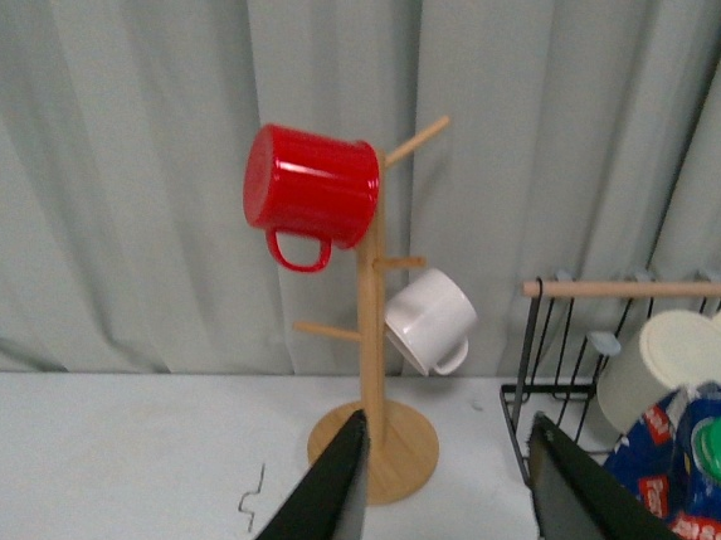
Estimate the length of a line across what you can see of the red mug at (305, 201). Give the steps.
Actual size: about 8.5 cm
Endpoints: (244, 190), (373, 214)
Size in pixels = sqrt((373 - 244)^2 + (214 - 190)^2) = 131 px
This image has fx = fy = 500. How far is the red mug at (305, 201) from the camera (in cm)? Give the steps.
Depth = focal length * actual size / size in pixels = 500 * 8.5 / 131 = 32.4 cm
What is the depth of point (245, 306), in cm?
50.9
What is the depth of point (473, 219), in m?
0.441
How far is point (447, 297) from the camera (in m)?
0.418
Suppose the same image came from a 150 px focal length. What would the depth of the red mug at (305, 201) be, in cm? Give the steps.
Depth = focal length * actual size / size in pixels = 150 * 8.5 / 131 = 9.7 cm
